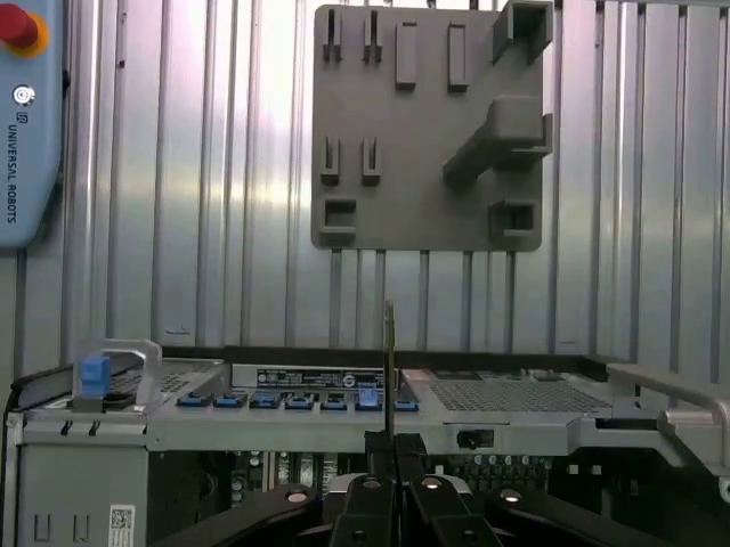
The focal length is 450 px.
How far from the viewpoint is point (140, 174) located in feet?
1.311

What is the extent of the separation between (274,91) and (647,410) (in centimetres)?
37.6

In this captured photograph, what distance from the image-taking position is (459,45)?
1.298 feet

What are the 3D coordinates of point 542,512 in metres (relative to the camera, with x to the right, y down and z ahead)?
(0.041, 0.053, 0.101)

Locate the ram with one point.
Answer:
[389, 342]

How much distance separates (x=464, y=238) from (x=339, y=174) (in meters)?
0.125

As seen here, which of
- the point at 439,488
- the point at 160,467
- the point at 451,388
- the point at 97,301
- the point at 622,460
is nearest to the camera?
the point at 439,488

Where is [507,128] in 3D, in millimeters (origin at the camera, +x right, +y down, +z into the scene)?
(85, -90, 265)

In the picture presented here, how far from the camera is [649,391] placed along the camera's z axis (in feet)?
1.033

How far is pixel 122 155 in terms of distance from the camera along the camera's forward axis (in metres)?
0.399

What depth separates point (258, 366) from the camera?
385mm

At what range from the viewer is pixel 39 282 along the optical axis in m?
0.395

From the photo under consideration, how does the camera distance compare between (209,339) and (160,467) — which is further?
(209,339)

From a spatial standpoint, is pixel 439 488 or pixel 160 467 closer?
pixel 439 488

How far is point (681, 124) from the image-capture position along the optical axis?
419 millimetres

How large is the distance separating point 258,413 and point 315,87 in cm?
28.8

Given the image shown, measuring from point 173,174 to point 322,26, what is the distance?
18.5 centimetres

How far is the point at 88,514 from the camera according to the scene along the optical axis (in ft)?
0.768
